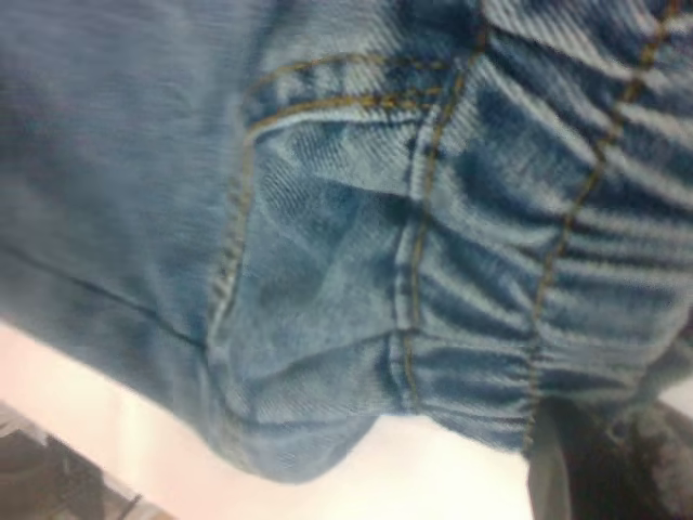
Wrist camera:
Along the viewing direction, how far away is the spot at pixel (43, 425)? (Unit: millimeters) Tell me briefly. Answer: About 374 mm from the camera.
